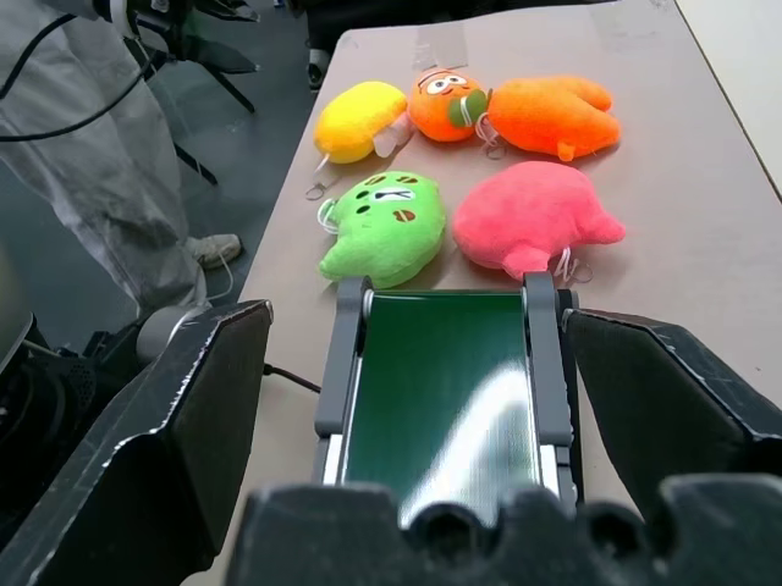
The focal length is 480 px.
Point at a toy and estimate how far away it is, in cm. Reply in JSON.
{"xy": [522, 216], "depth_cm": 30.9}
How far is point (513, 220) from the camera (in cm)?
30.9
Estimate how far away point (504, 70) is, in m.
0.508
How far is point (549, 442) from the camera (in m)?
0.205
